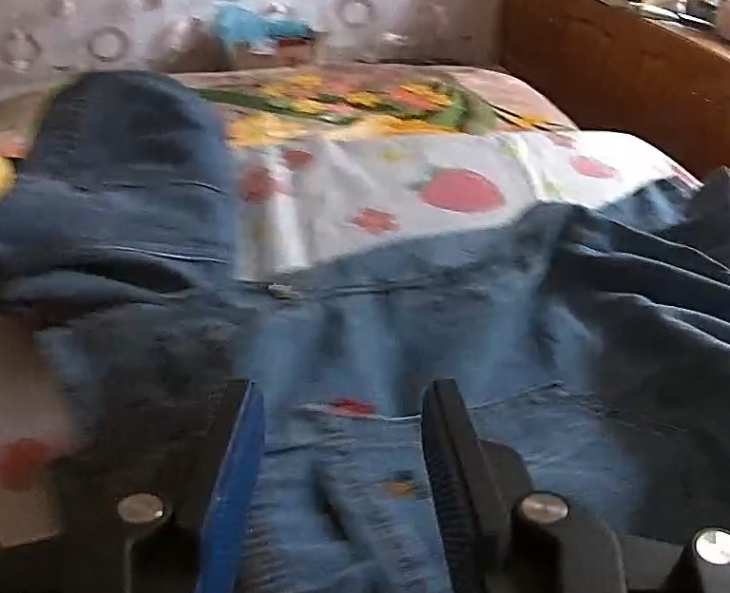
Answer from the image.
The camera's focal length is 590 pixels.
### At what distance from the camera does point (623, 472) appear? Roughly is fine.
9 in.

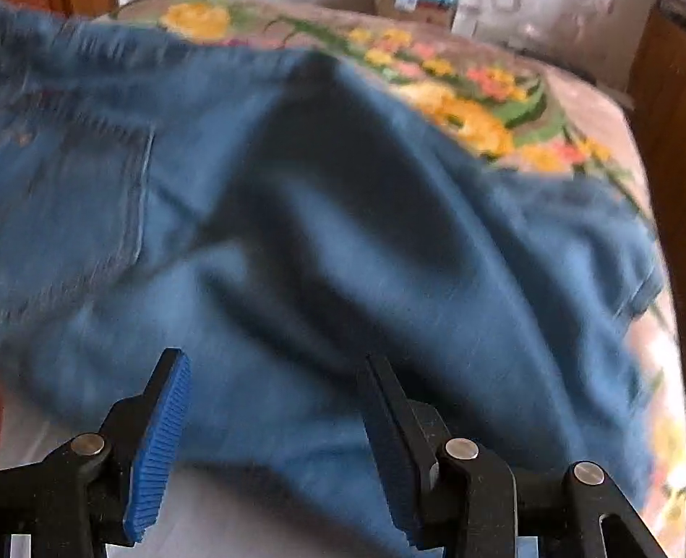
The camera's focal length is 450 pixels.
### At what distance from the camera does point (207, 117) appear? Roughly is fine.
9 in.

